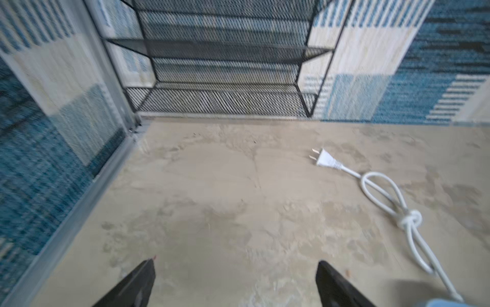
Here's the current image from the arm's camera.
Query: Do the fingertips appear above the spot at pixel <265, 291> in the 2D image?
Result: yes
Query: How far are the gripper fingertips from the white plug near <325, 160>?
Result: 0.258 meters
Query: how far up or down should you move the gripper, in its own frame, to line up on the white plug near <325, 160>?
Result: down: 0.063 meters
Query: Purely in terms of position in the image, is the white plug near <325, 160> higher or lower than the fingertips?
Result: higher
